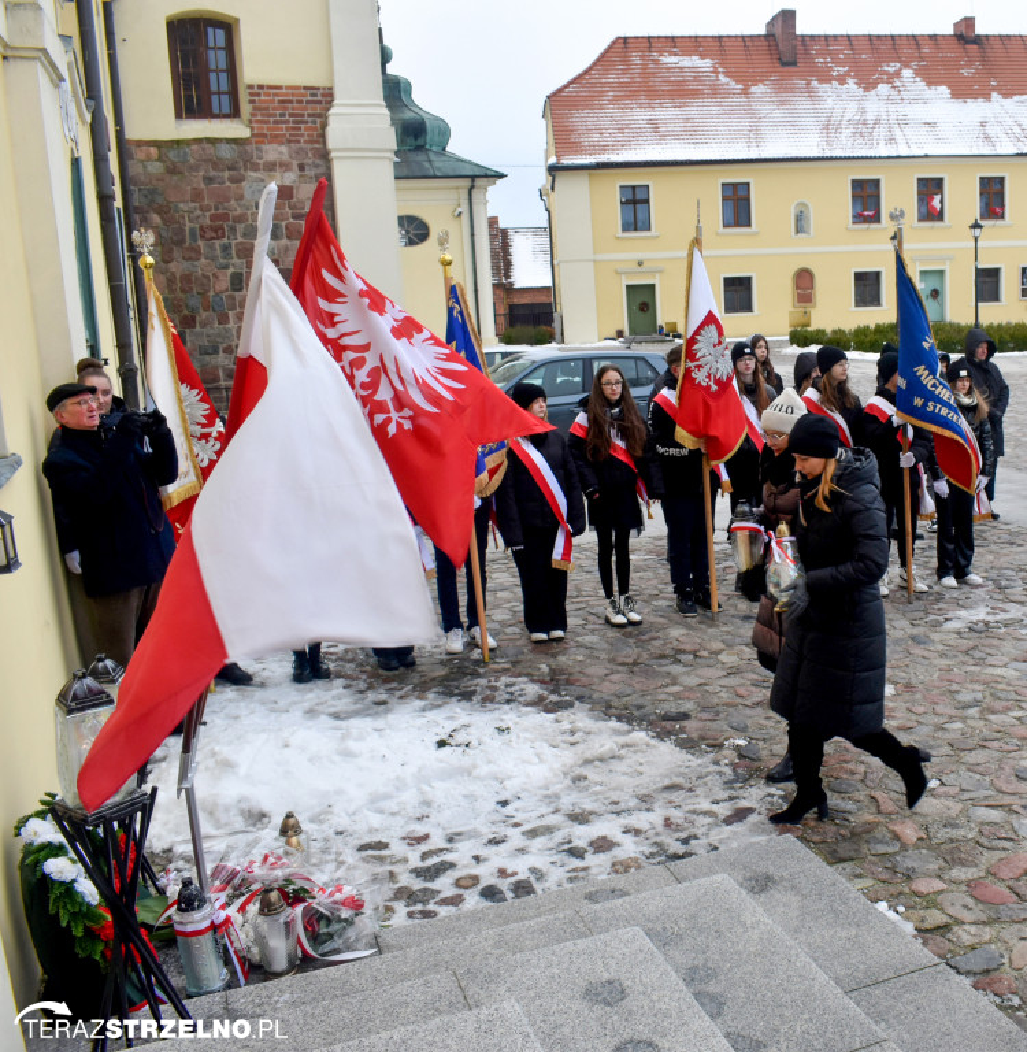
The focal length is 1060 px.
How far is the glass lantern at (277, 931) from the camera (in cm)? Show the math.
Edge pixels: (270, 886), (281, 975)
True size ≈ 32.0 cm
Apparent size = √((281 − 270)² + (975 − 886)²) = 90 px
Depth = focal length × true size / apparent size = 1060 × 32.0 / 90 = 376.9 cm
